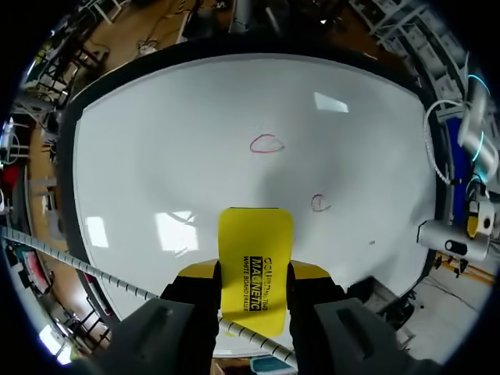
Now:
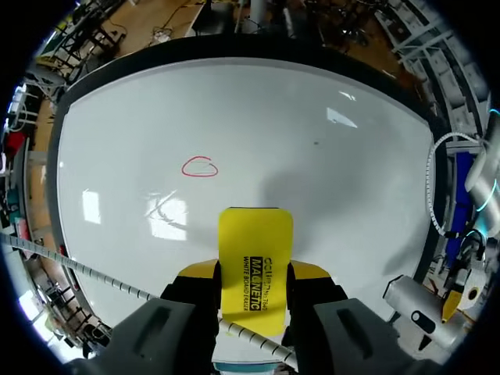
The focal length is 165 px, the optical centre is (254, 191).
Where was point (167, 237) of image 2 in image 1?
hidden
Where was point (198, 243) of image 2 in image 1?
hidden
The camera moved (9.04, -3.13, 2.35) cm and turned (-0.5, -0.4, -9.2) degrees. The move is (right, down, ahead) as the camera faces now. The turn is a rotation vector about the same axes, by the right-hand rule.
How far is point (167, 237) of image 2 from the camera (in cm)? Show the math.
Match in image 1: hidden, so can't triangulate
Depth by eye ≈ 18.6 cm
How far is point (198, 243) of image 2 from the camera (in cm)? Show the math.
Match in image 1: hidden, so can't triangulate
Depth by eye ≈ 18.9 cm
